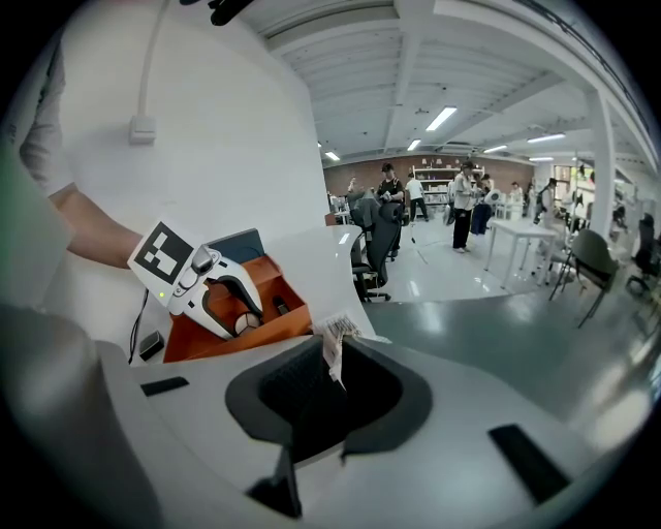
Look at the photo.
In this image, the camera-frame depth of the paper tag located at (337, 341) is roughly 195 millimeters.
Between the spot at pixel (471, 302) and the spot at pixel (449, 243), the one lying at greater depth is the spot at pixel (449, 243).
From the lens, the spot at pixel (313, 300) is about 327 millimeters away.
